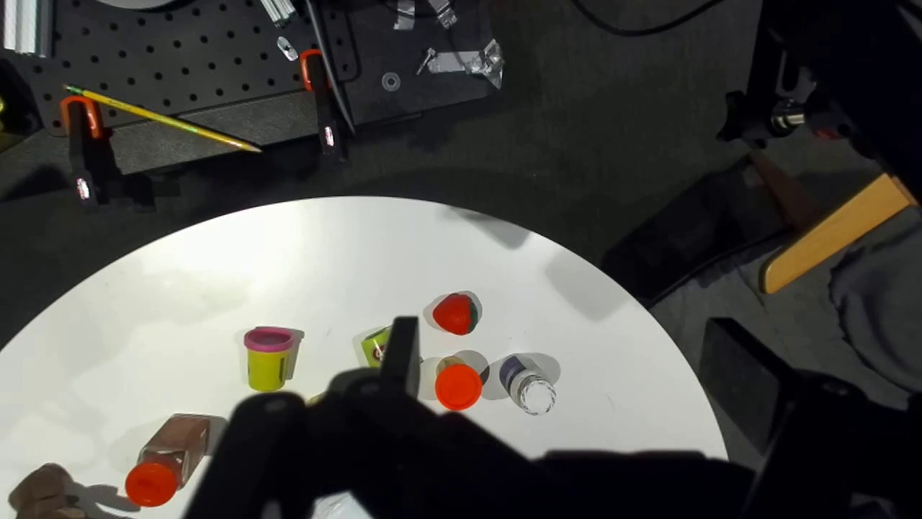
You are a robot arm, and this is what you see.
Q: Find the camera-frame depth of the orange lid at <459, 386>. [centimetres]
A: Roughly 56.5 centimetres.
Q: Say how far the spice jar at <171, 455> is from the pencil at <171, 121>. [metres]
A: Roughly 0.314 metres.
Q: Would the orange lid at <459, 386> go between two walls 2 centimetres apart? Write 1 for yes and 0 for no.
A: 0
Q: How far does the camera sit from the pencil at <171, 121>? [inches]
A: Roughly 20.4 inches.
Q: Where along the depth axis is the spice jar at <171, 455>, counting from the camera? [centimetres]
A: Roughly 47.2 centimetres.
